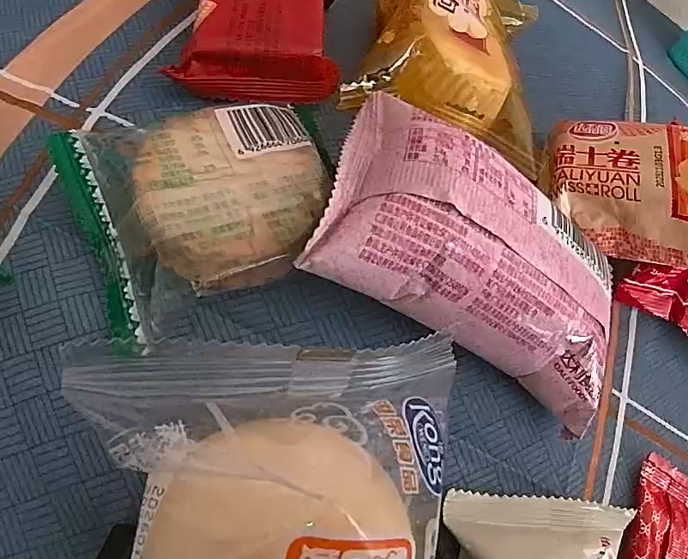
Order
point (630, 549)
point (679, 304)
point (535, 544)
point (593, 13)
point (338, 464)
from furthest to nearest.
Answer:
point (593, 13) → point (679, 304) → point (630, 549) → point (535, 544) → point (338, 464)

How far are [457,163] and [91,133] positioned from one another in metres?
0.097

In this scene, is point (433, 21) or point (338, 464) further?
point (433, 21)

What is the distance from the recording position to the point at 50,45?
152mm

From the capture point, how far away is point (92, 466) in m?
0.106

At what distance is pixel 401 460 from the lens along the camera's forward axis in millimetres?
86

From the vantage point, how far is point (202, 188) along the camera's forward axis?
121 millimetres

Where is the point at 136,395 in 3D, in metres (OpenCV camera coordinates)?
(-0.035, 0.019, 0.083)

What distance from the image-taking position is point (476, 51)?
0.153 meters

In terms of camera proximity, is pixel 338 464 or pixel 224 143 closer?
pixel 338 464

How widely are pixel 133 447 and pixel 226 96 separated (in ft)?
0.379

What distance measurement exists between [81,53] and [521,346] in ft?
0.537

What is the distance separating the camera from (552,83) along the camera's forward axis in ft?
0.721

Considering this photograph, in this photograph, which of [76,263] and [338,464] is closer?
[338,464]

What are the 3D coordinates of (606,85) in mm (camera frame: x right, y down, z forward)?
(138, -108, 240)

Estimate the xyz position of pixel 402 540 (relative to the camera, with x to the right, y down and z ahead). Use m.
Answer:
(0.010, 0.040, 0.076)

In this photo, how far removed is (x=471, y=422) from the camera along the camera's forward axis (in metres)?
0.141

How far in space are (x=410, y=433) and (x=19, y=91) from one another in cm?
15.5

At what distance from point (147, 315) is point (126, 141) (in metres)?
0.056

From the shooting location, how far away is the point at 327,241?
0.110m

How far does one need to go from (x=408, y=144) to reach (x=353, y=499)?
82 mm

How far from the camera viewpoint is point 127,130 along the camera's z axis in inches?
5.71

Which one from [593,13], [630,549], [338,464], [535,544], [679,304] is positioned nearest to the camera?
[338,464]
